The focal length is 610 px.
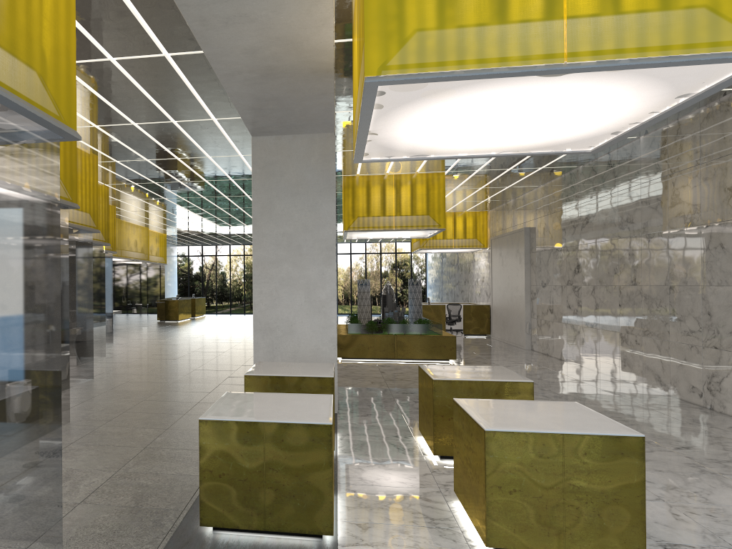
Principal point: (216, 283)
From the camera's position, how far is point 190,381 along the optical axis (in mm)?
15598

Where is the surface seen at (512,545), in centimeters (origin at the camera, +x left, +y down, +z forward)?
(-260, 232, 540)

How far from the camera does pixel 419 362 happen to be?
19.1 meters

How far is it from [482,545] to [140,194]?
1892cm

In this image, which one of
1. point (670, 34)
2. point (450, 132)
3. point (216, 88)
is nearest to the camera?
point (670, 34)

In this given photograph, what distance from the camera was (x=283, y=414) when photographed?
610 centimetres

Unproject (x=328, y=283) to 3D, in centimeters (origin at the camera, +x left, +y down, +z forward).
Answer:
(-212, -1, 1168)

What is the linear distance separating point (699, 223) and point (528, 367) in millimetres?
6818

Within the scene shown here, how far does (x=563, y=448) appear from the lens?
532 centimetres

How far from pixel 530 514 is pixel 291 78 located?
612 centimetres

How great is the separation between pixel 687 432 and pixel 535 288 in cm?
1292

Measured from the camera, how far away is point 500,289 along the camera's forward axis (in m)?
26.2

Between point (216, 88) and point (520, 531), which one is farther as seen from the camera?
point (216, 88)

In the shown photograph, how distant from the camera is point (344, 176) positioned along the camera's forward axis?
761 inches

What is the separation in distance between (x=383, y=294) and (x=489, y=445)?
17935 millimetres

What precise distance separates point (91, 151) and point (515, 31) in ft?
40.3

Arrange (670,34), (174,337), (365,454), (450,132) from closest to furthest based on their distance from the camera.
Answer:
(670,34)
(450,132)
(365,454)
(174,337)

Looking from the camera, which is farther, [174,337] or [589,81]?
[174,337]

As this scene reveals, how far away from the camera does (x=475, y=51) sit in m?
4.90

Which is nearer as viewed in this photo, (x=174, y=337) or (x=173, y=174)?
(x=173, y=174)

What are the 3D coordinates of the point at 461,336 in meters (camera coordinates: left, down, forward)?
(-11.49, 2.48, 28.79)

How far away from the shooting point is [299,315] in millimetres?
11784

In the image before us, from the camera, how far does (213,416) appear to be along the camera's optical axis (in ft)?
19.8
